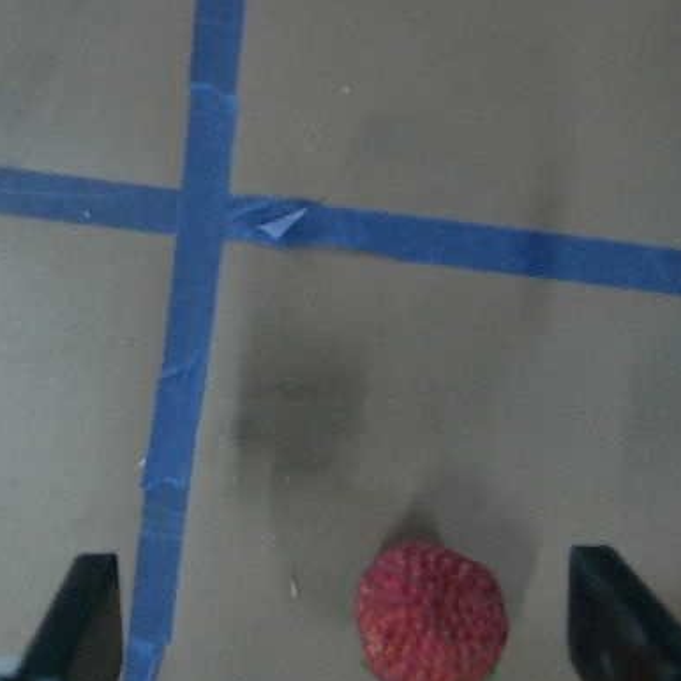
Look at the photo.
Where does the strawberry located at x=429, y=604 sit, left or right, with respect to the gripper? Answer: Easy: right.
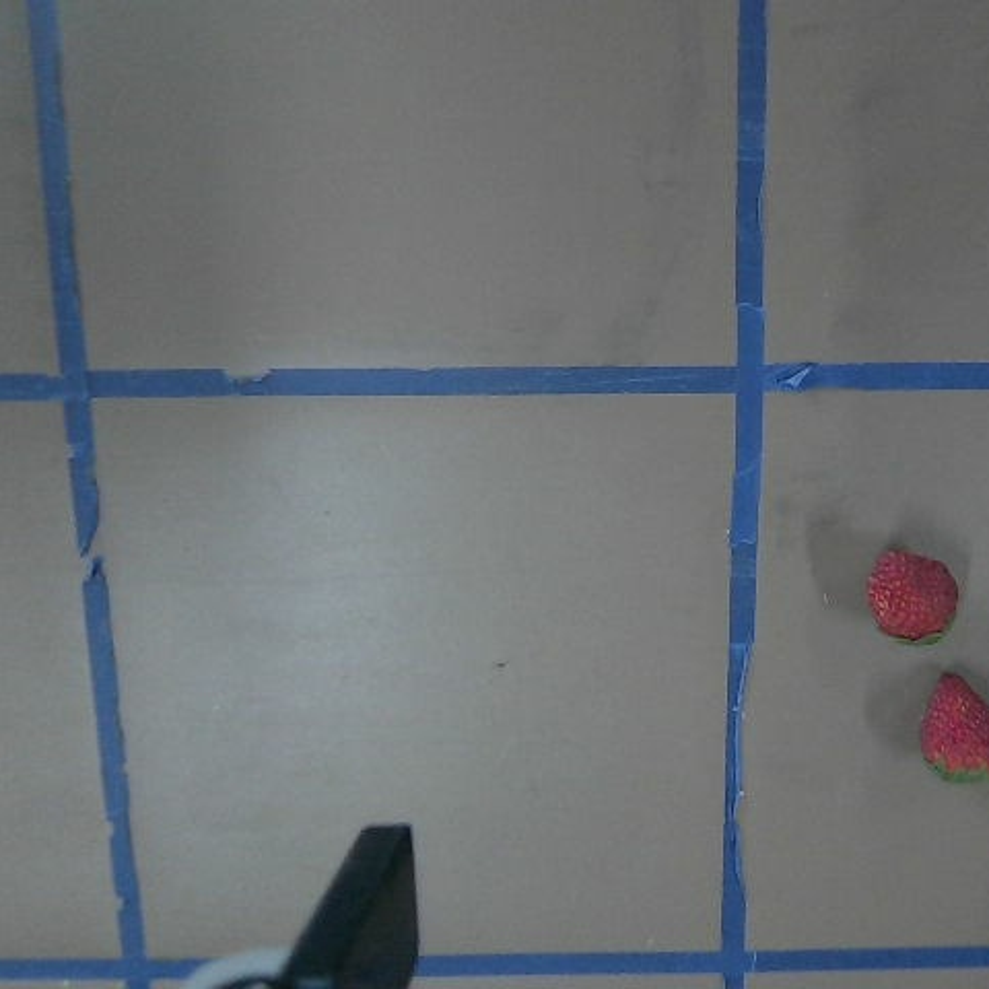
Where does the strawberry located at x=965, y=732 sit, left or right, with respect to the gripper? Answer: Easy: right.
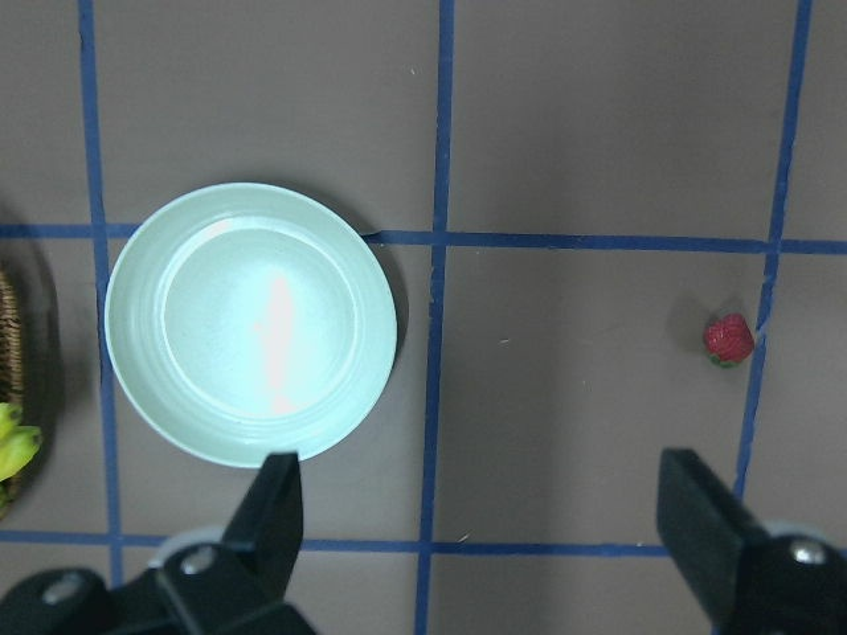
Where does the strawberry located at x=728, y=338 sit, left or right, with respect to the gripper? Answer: Easy: right.
